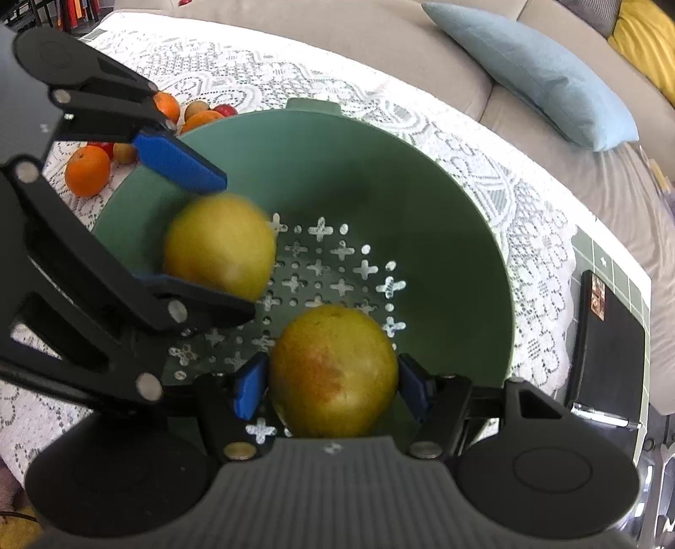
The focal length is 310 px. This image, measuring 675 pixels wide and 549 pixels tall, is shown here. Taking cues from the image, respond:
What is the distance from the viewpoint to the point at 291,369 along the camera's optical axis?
111mm

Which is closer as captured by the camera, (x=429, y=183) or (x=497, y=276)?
(x=497, y=276)

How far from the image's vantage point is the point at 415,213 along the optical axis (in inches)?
6.96

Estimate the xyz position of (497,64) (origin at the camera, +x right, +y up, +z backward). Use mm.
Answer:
(297, 399, -412)

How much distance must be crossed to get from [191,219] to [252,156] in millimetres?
63

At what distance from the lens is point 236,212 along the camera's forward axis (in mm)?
140

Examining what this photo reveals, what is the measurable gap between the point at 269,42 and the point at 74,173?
339 mm

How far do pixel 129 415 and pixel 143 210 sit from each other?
0.366 feet

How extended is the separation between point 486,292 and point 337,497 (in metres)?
0.130

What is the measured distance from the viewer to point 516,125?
1.296 ft

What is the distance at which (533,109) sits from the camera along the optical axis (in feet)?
1.374

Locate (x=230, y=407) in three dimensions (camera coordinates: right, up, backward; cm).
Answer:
(-2.7, -3.2, -7.4)

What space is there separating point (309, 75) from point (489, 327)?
1.132ft

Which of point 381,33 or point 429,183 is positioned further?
point 381,33

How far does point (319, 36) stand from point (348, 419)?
0.531 m

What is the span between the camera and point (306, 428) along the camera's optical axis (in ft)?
0.350

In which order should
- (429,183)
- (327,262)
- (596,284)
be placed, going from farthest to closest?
(596,284)
(327,262)
(429,183)

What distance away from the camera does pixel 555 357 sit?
0.720ft

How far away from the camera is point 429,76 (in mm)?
400

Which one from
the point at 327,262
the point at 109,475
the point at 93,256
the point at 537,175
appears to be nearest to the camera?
the point at 109,475

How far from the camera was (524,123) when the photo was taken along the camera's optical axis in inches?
15.70

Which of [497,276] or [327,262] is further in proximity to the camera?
[327,262]

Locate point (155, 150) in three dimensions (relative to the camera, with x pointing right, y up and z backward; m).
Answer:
(-0.082, 0.061, -0.119)
